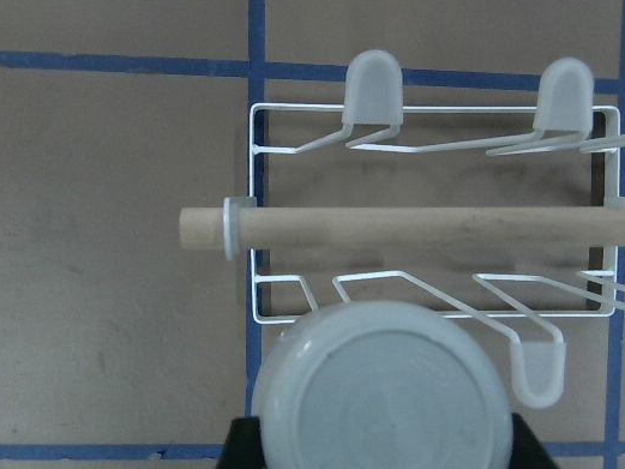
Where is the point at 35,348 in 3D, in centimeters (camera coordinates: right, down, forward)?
(-16.9, 7.0, 34.5)

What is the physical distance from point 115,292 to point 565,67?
0.275 m

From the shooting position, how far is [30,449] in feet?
1.143

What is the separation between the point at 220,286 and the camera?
0.347m

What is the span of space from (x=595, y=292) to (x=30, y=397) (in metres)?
0.362

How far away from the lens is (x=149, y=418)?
350mm

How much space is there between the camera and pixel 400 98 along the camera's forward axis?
7.47 inches

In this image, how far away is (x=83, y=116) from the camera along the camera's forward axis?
338mm

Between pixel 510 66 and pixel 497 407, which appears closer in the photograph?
pixel 497 407

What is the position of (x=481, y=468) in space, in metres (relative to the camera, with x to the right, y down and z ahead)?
(0.042, 0.058, 0.137)

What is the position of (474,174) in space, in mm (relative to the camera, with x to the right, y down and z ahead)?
(102, -38, 348)

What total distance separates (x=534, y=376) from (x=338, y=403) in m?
0.092

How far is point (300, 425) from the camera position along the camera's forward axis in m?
0.140

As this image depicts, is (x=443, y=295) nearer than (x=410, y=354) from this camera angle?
No

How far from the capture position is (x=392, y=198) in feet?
1.137

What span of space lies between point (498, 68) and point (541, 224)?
20.0 centimetres

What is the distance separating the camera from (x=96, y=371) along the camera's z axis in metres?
0.347

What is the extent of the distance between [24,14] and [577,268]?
372 mm

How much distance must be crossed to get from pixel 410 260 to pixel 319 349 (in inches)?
8.42

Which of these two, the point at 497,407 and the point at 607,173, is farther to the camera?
the point at 607,173

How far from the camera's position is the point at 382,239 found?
0.582 ft
